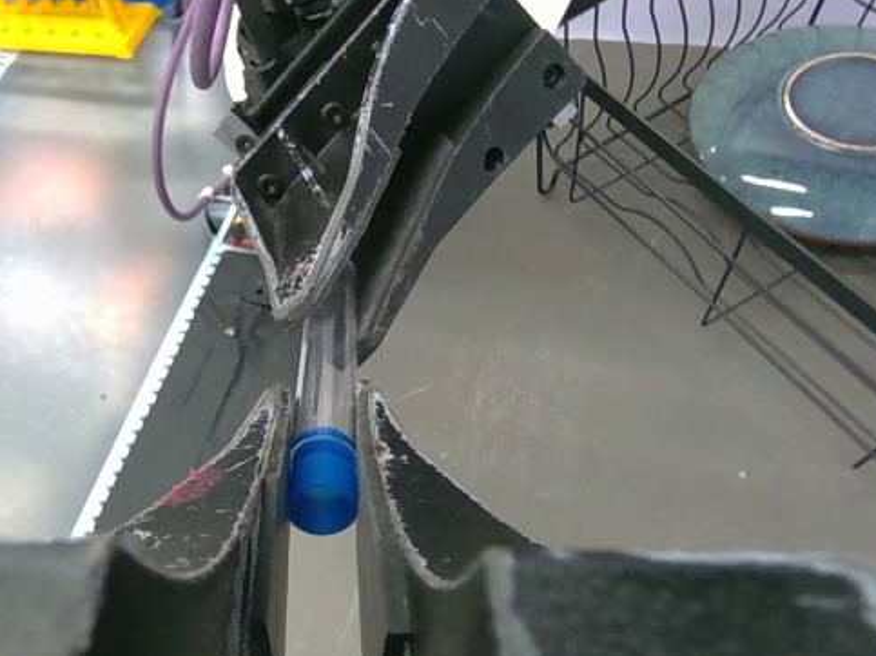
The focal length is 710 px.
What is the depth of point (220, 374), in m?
0.532
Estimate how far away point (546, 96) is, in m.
0.214
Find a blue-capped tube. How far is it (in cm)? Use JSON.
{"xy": [323, 459], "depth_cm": 12.8}
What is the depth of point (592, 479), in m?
0.452
